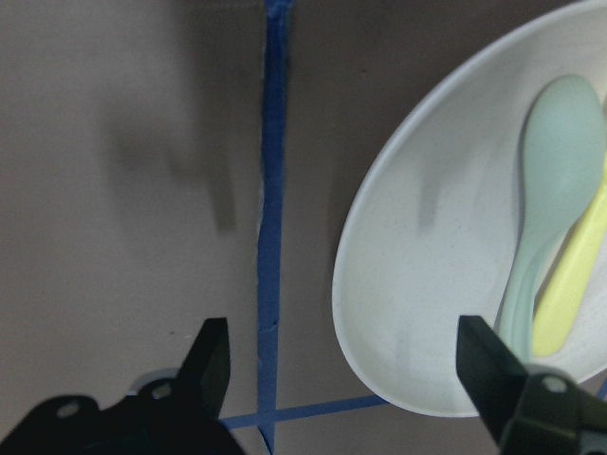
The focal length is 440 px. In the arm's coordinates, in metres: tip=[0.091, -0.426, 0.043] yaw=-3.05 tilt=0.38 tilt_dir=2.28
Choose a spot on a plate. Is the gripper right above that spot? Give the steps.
Plate: at (431, 232)
Spot straight below the gripper: (333, 309)
Error right in the picture ≈ 0.054 m
Error up in the picture ≈ 0.009 m
Picture right, in the arm's axes = (cos(yaw), sin(yaw)) = (cos(-3.05), sin(-3.05)) = (-0.996, -0.091)
Picture up, in the arm's axes = (-sin(yaw), cos(yaw)) = (0.091, -0.996)
Move = error right · picture right + error up · picture up = 0.054 · (-0.996, -0.091) + 0.009 · (0.091, -0.996) = (-0.053, -0.014) m
Goal = tip + move = (0.091, -0.426) + (-0.053, -0.014) = (0.038, -0.440) m
Distance to move = √((-0.053)² + (-0.014)²) = 0.055 m
Lined up (within 0.02 m)? 0.055 ≥ 0.02, so no
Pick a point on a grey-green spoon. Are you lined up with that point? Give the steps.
Grey-green spoon: at (563, 139)
Spot straight below the gripper: (333, 309)
Error right in the picture ≈ 0.098 m
Error up in the picture ≈ 0.053 m
Picture right, in the arm's axes = (cos(yaw), sin(yaw)) = (cos(-3.05), sin(-3.05)) = (-0.996, -0.091)
Picture up, in the arm's axes = (-sin(yaw), cos(yaw)) = (0.091, -0.996)
Move = error right · picture right + error up · picture up = 0.098 · (-0.996, -0.091) + 0.053 · (0.091, -0.996) = (-0.093, -0.062) m
Goal = tip + move = (0.091, -0.426) + (-0.093, -0.062) = (-0.002, -0.488) m
Distance to move = √((-0.093)² + (-0.062)²) = 0.112 m
Lined up (within 0.02 m)? 0.112 ≥ 0.02, so no
